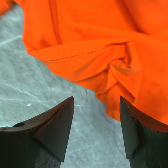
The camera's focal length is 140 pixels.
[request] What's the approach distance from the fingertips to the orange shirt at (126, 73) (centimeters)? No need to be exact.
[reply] 3 centimeters
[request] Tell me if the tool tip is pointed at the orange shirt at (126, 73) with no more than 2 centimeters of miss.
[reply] no
